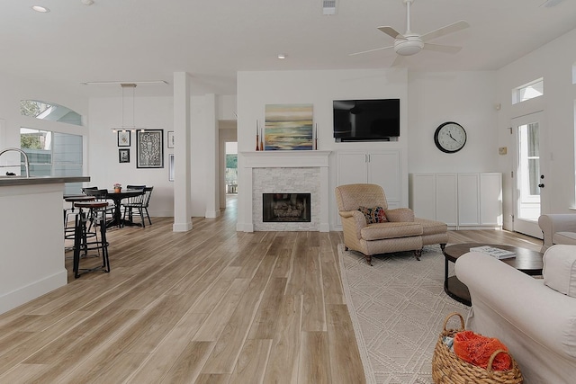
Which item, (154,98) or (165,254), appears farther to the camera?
(154,98)

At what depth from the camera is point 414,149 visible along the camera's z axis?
6438mm

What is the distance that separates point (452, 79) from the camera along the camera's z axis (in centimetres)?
638

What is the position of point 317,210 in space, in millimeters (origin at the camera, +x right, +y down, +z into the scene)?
(551, 356, 6207)

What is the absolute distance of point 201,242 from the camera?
17.2ft

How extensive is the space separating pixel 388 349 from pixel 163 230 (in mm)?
5360

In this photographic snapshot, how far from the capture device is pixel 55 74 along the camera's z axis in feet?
21.2

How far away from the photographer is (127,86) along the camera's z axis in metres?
7.29

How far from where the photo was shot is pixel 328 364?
1.83 metres

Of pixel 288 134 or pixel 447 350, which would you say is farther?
pixel 288 134

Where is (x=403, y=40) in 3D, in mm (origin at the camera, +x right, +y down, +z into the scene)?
(1231, -1609, 3506)

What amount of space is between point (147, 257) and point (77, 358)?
8.19 ft

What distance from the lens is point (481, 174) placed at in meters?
6.06

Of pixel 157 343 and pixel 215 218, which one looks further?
pixel 215 218

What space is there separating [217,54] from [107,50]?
5.64 ft

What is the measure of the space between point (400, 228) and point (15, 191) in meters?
3.80

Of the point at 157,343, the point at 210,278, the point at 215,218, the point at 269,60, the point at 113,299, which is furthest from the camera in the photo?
the point at 215,218

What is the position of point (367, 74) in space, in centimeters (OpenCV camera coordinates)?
(149, -220, 616)

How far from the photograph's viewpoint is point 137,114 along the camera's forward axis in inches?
327

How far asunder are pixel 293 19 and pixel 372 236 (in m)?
2.89

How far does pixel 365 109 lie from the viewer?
6.09m

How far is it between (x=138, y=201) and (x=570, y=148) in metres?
8.12

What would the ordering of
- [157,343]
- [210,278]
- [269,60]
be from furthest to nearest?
[269,60], [210,278], [157,343]
